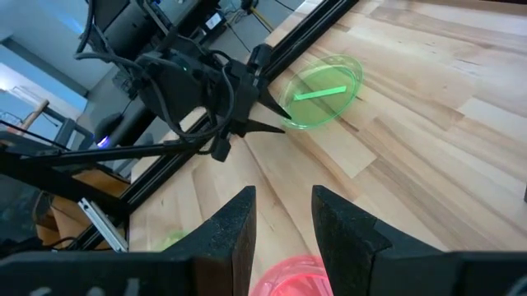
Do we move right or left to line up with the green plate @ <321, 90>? Right.
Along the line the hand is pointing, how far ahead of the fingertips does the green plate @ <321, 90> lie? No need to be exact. Approx. 14 in.
